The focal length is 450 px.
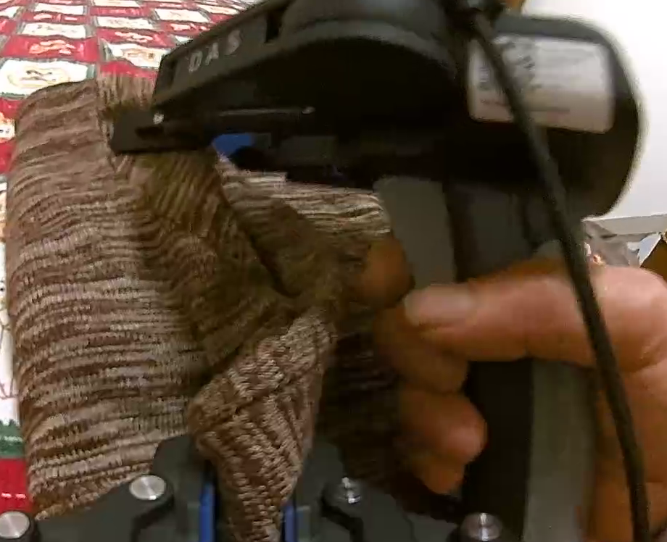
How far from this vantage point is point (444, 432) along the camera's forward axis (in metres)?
0.111

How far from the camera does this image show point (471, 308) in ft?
0.316

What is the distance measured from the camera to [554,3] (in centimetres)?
162.1

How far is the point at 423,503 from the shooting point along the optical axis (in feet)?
0.434

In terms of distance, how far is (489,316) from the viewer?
0.311 feet

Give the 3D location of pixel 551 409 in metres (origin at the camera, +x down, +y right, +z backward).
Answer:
(0.034, 0.058, -0.102)

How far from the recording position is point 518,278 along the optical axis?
0.095 meters

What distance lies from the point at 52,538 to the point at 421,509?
114mm

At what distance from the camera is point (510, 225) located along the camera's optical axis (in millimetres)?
107

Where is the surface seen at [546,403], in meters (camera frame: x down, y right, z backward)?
(0.032, 0.056, -0.102)

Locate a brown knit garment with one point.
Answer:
(112,292)

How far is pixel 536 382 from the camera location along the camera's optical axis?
102 mm
